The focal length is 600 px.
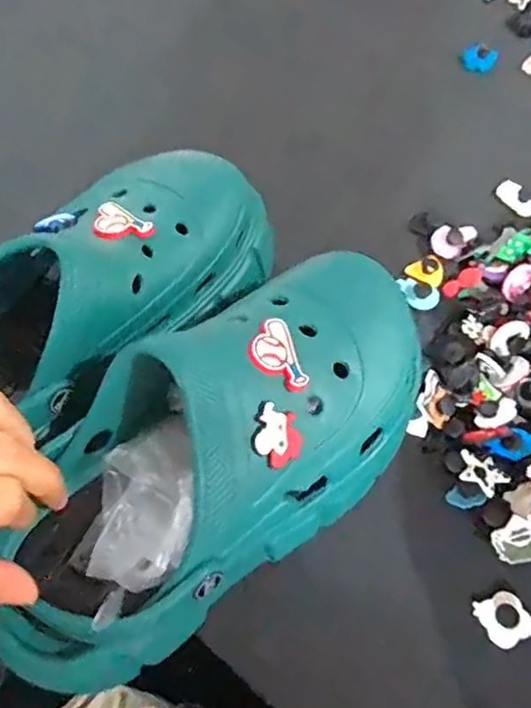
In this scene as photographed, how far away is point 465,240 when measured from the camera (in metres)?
0.418

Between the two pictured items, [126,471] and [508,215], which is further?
[508,215]

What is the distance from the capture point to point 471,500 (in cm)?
33.6

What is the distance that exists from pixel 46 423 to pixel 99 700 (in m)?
0.266

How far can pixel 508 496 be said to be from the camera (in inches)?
13.42

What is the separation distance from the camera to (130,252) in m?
0.302

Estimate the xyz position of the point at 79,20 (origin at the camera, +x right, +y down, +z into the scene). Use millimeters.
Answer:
(-173, -310, 554)

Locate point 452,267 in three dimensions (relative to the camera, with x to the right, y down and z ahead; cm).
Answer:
(12.4, -5.7, 40.9)

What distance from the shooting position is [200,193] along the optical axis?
0.343 m

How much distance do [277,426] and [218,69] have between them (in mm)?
383

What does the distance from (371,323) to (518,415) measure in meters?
0.115

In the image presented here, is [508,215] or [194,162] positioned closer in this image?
[194,162]

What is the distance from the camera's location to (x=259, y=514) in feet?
0.867

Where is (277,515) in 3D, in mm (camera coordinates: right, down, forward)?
(5, 74, 273)

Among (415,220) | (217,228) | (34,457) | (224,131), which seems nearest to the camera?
(34,457)

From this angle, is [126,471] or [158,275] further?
[158,275]

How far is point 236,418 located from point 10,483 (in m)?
0.096

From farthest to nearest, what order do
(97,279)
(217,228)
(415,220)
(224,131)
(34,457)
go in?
(224,131), (415,220), (217,228), (97,279), (34,457)

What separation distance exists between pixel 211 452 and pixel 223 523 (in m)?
0.033

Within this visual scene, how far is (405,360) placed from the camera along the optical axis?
12.04 inches

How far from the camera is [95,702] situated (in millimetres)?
428

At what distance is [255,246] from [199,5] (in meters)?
0.305

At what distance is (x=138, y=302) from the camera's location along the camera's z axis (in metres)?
0.301
